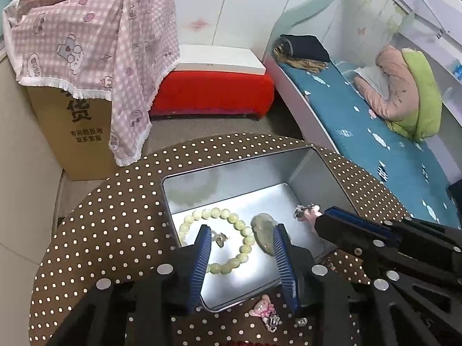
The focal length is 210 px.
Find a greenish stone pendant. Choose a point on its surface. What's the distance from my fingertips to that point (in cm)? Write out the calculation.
Where the fingertips would meet: at (243, 232), depth ~ 13.1 cm
Greenish stone pendant: at (265, 229), depth ~ 20.0 cm
Ahead = object depth - fingertip depth = 20.0 - 13.1 = 6.9 cm
Right of the fingertips ~ 2.1 cm
Down from the fingertips ~ 1.5 cm
Distance = sqrt(ahead**2 + right**2 + down**2) = sqrt(6.9**2 + 2.1**2 + 1.5**2) = 7.4 cm
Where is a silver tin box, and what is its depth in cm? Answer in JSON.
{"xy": [314, 161], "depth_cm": 19.8}
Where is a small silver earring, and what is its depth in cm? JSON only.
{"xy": [219, 238], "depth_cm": 19.0}
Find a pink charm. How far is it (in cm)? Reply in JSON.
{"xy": [263, 307], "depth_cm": 15.9}
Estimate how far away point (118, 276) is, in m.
0.15
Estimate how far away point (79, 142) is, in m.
0.68
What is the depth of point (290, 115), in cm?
156.6
